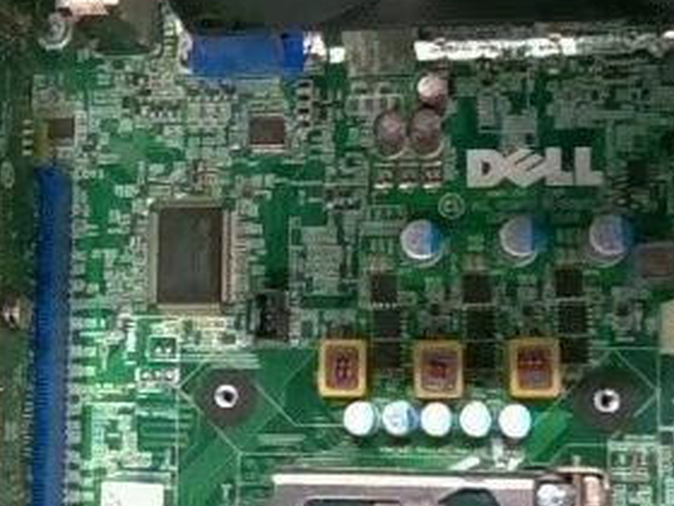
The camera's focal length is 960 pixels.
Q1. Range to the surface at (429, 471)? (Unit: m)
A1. 0.187 m

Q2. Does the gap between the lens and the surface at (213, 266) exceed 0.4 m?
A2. no

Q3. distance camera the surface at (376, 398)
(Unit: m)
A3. 0.190 m

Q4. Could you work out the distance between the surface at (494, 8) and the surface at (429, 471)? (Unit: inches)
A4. 3.5 in

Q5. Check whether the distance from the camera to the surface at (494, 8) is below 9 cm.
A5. no

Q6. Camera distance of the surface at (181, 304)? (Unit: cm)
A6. 19.4 cm

